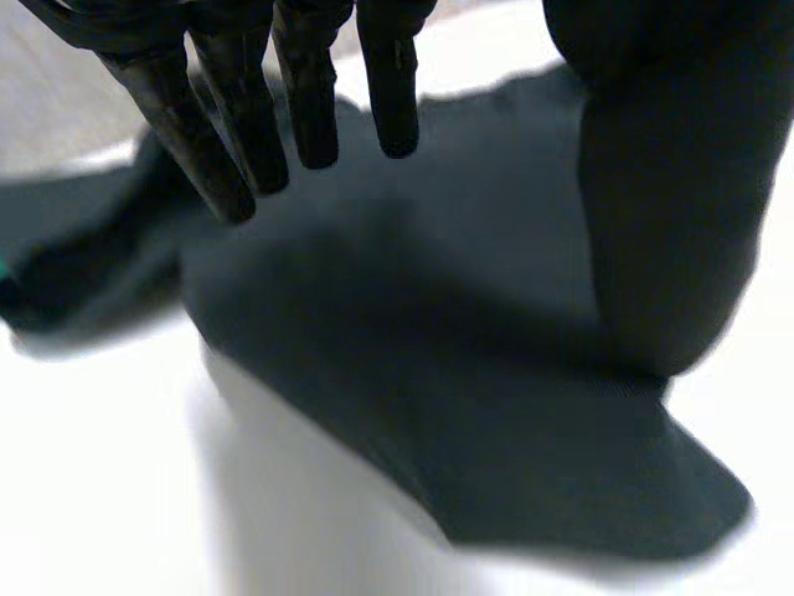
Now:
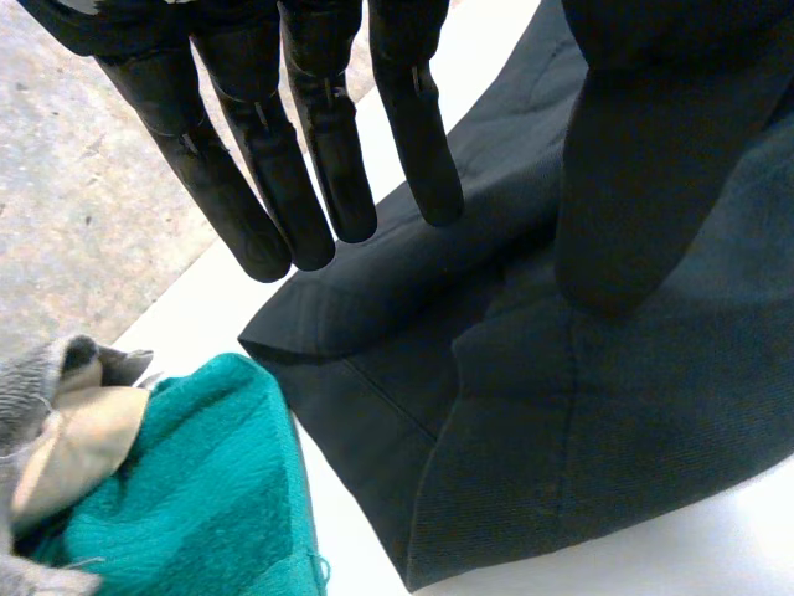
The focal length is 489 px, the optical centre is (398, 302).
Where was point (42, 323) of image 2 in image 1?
out of view
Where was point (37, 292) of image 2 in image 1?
out of view
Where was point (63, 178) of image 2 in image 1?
out of view
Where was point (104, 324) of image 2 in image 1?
out of view
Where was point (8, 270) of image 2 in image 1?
out of view
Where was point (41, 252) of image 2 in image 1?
out of view
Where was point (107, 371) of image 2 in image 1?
out of view
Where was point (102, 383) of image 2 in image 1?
out of view
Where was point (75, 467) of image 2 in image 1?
out of view
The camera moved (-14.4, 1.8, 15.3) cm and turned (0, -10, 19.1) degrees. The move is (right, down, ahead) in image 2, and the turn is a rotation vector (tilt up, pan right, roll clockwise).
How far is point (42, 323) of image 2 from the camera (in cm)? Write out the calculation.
Same point in image 1: out of view, so can't triangulate
Depth by eye: about 46.3 cm
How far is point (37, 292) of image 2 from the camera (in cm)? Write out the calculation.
Same point in image 1: out of view, so can't triangulate
Depth by eye: about 45.7 cm
